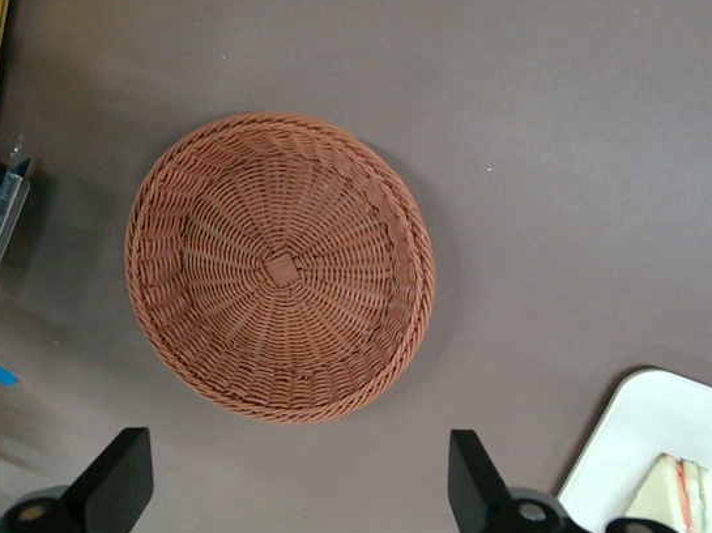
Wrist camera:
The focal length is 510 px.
Measure the width of the basket at column 281, row 260 from the image. Report lengths in centimetres. Roughly is fine.
29 centimetres.

